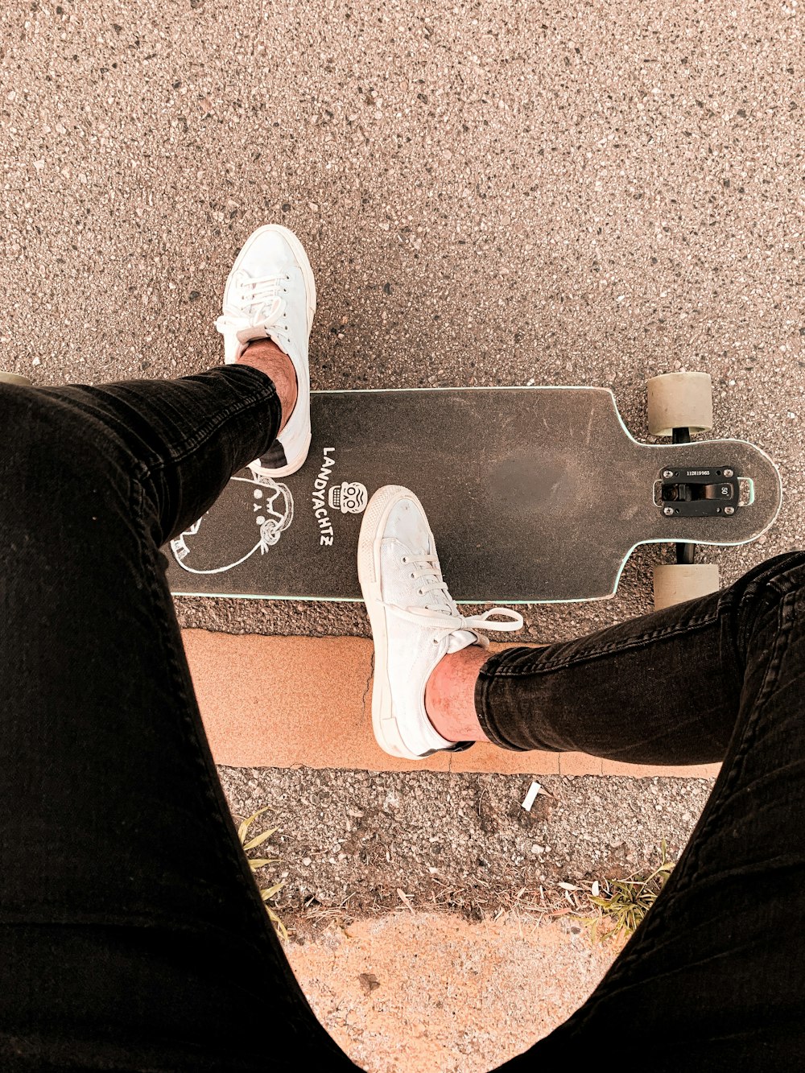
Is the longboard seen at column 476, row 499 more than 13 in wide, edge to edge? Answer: nope
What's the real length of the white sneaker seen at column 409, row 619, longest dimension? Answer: roughly 11.6 in
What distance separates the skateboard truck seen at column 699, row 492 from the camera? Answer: roughly 34.0 in
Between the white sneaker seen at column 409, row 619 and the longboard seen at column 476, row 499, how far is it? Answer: roughly 6.3 in
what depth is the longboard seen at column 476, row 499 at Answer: roughly 34.6 in
